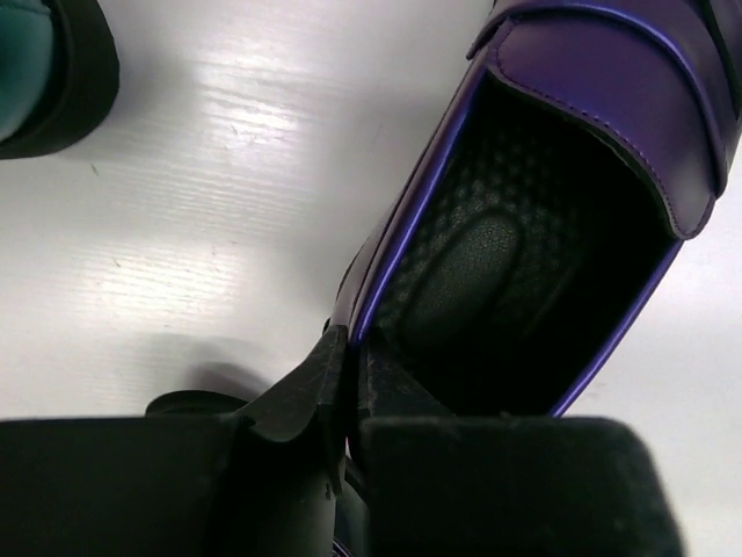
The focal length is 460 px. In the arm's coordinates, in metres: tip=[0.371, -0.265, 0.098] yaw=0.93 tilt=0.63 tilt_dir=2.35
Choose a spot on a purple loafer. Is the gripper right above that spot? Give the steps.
Purple loafer: at (557, 174)
Where the gripper would land: (345, 275)
Offset right in the picture ≈ 0.084 m
Offset up in the picture ≈ 0.049 m
Picture right, in the arm's axes = (cos(yaw), sin(yaw)) = (cos(0.93), sin(0.93)) = (0.598, 0.802)
Picture up, in the arm's axes = (-sin(yaw), cos(yaw)) = (-0.802, 0.598)
Move = offset right × picture right + offset up × picture up = 0.084 × (0.598, 0.802) + 0.049 × (-0.802, 0.598) = (0.011, 0.097) m
Target = tip + move = (0.371, -0.265) + (0.011, 0.097) = (0.382, -0.168) m
Length of the move = √(0.011² + 0.097²) = 0.098 m
Lined up (within 0.02 m)? 0.098 ≥ 0.02, so no
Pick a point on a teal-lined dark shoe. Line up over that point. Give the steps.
Teal-lined dark shoe: at (39, 58)
Where the gripper would land: (345, 275)
Offset right in the picture ≈ -0.089 m
Offset up in the picture ≈ 0.084 m
Picture right, in the arm's axes = (cos(yaw), sin(yaw)) = (cos(0.93), sin(0.93)) = (0.598, 0.802)
Picture up, in the arm's axes = (-sin(yaw), cos(yaw)) = (-0.802, 0.598)
Move = offset right × picture right + offset up × picture up = -0.089 × (0.598, 0.802) + 0.084 × (-0.802, 0.598) = (-0.121, -0.021) m
Target = tip + move = (0.371, -0.265) + (-0.121, -0.021) = (0.250, -0.286) m
Length of the move = √((-0.121)² + (-0.021)²) = 0.123 m
Lined up to begin with (within 0.02 m)? 0.123 ≥ 0.02, so no
